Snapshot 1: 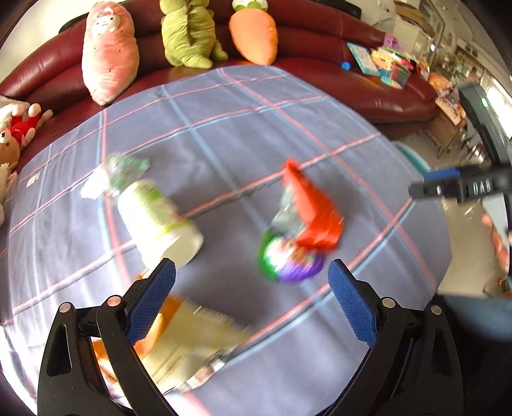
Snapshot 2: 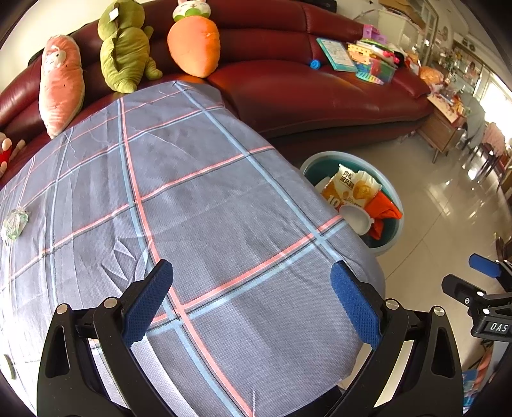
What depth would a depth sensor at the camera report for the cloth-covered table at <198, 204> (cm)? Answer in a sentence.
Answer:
That's 22.9cm.
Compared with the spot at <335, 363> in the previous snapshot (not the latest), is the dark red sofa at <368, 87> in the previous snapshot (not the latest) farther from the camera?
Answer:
Yes
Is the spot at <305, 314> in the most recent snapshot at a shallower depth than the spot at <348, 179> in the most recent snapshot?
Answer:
Yes
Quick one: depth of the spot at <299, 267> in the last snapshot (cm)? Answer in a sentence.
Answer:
I'd estimate 19.2cm.
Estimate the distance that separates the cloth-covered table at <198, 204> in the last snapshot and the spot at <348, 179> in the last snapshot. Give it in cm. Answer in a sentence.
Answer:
It's about 27.0cm.
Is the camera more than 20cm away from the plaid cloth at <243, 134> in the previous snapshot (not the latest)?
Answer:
Yes
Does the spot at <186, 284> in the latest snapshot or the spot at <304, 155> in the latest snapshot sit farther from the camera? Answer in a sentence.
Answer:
The spot at <304, 155> in the latest snapshot lies farther out.
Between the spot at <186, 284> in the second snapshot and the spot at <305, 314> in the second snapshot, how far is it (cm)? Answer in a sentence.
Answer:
It's about 12.0cm.
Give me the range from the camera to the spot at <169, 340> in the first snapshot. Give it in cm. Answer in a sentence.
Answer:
That's 11.0cm.
